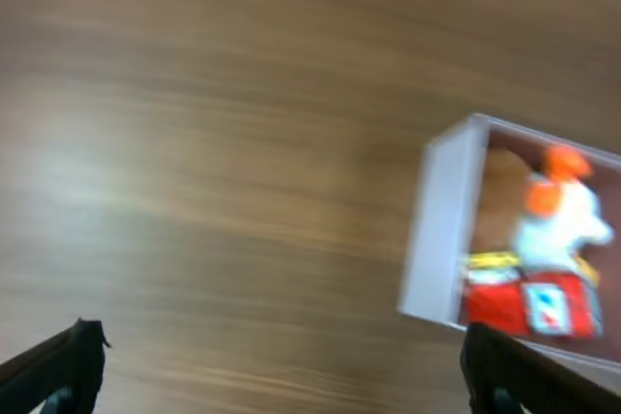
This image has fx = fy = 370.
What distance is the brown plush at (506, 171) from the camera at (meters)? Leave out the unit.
0.342

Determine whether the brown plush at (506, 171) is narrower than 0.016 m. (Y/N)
N

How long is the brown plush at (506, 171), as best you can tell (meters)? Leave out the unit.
0.096

